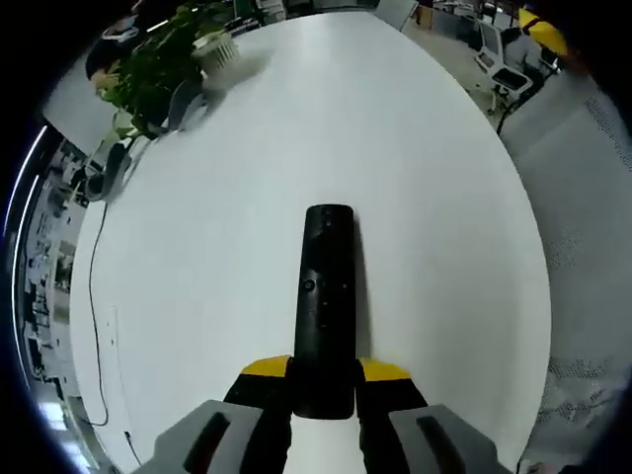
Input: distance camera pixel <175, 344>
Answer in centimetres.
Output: The camera is 16.3 centimetres from pixel <175, 344>.
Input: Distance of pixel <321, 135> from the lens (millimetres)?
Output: About 199 millimetres from the camera.
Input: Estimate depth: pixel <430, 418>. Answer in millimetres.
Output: Depth: 47 millimetres.
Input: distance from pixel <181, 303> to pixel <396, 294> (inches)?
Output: Around 8.1 inches.
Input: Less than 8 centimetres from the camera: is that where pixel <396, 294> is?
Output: no
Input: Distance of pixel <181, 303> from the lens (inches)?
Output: Roughly 6.8 inches from the viewpoint.
